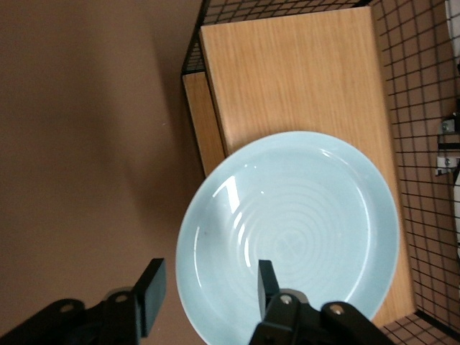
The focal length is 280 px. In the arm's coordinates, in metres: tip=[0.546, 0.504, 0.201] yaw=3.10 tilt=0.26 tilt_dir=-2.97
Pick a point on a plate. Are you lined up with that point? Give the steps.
Plate: pixel (297, 200)
Spot straight below the gripper: (203, 253)
Offset right in the picture ~ 0.077 m
Offset up in the picture ~ 0.034 m
Picture right, in the arm's axes = (cos(yaw), sin(yaw)) = (cos(3.10), sin(3.10)) = (-0.999, 0.042)
Picture up, in the arm's axes = (-sin(yaw), cos(yaw)) = (-0.042, -0.999)
Move = offset right * picture right + offset up * picture up = 0.077 * (-0.999, 0.042) + 0.034 * (-0.042, -0.999) = (-0.078, -0.031) m
Goal = tip + move = (0.546, 0.504) + (-0.078, -0.031) = (0.468, 0.473) m
Length of the move = sqrt((-0.078)**2 + (-0.031)**2) = 0.084 m
Lined up (within 0.02 m)? 0.084 >= 0.02, so no
